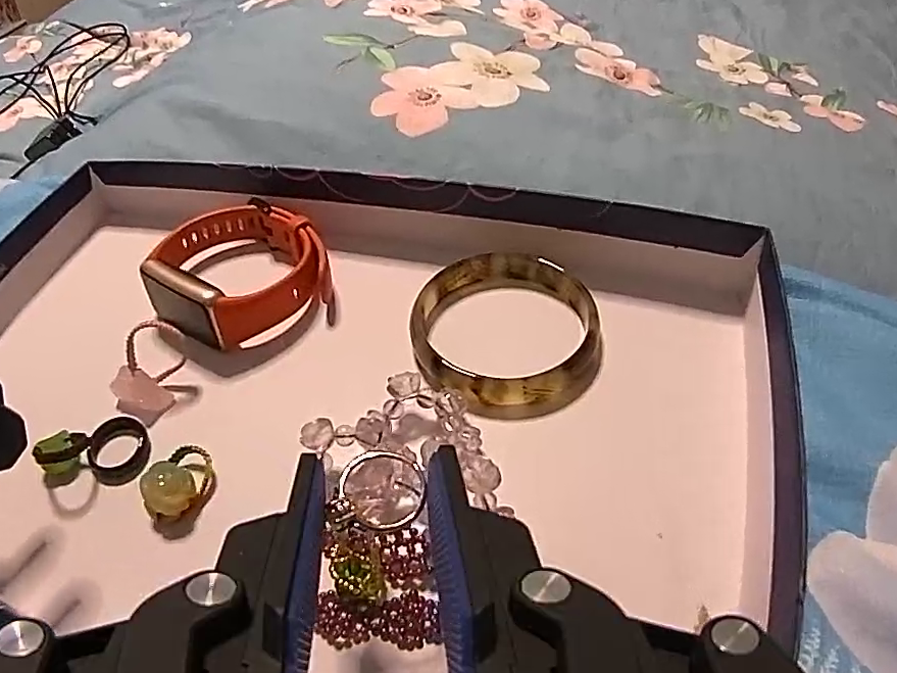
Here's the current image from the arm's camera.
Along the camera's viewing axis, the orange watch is 20.4 cm out.
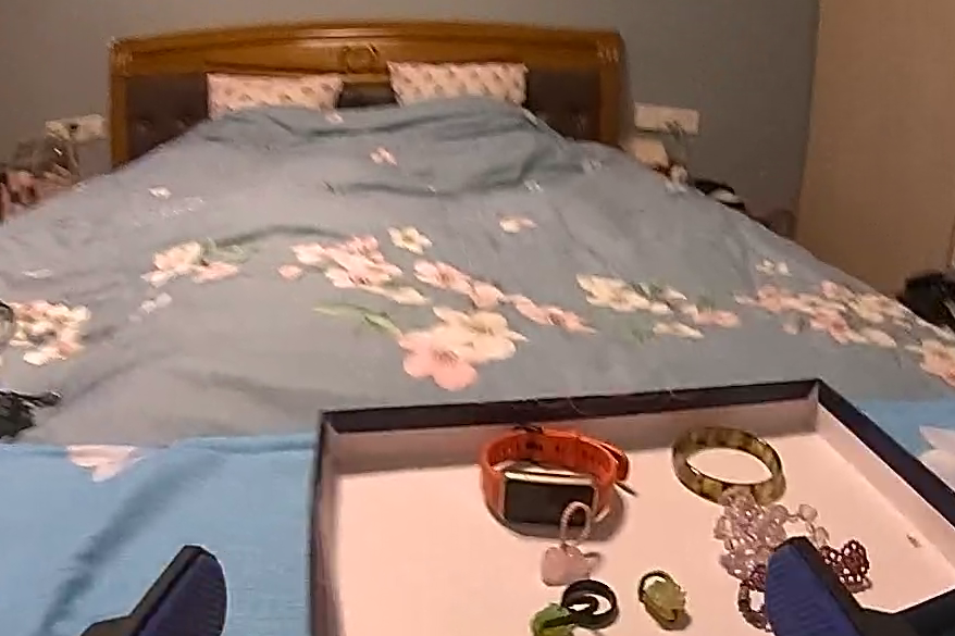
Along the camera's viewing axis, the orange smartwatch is 29.4 cm out.
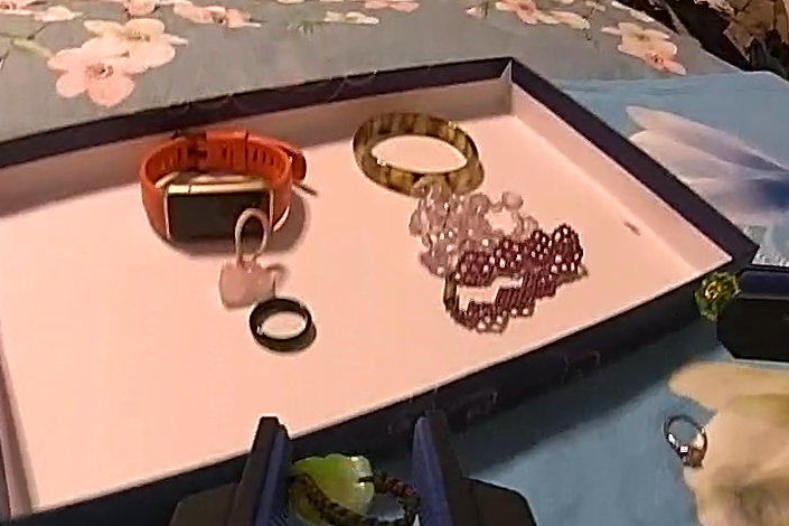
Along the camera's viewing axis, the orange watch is 31.4 cm out.
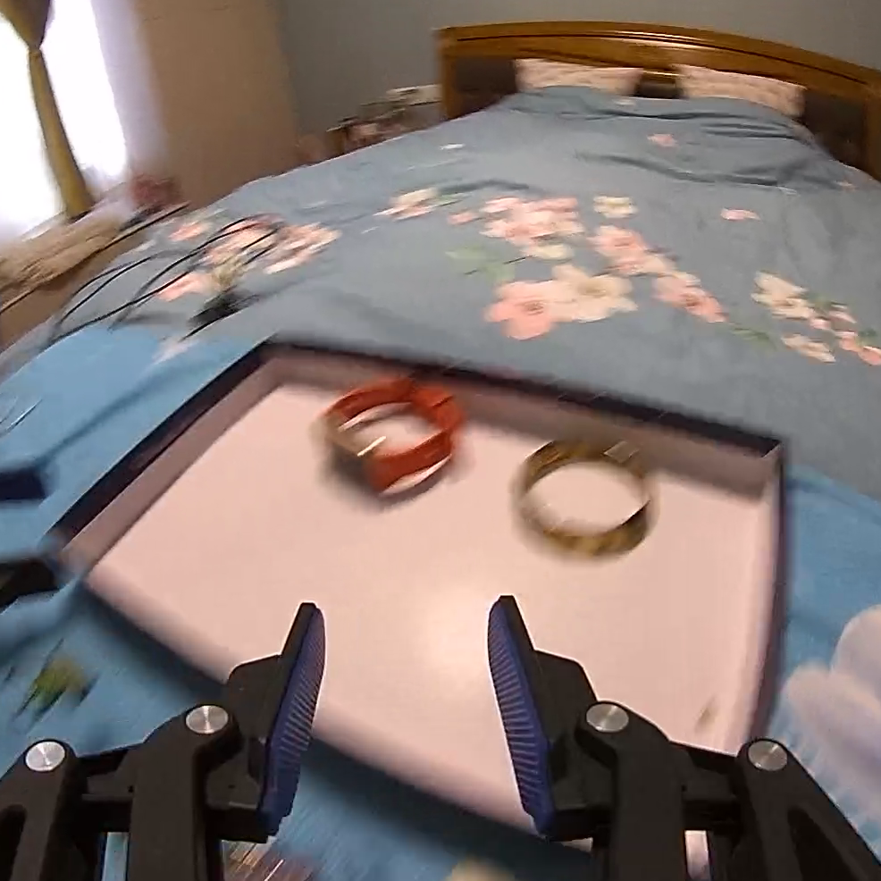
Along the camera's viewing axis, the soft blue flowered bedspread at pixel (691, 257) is 63.8 cm out.
